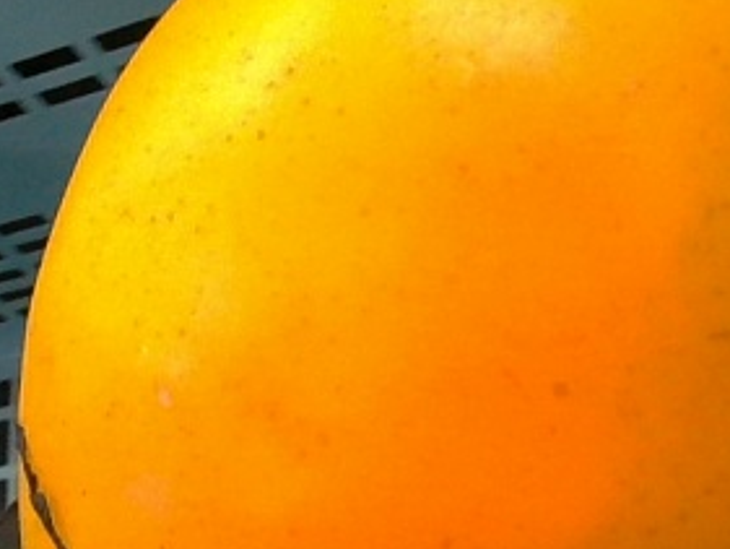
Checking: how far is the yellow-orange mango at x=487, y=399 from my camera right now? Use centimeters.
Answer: That's 6.1 cm.
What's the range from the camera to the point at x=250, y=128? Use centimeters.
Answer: About 6.5 cm.
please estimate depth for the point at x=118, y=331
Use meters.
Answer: Somewhere near 0.066 m.
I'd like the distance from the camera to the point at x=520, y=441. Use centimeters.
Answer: Somewhere near 6.2 cm.
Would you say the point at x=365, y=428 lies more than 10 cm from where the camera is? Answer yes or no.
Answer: no
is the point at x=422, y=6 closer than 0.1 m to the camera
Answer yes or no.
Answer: yes
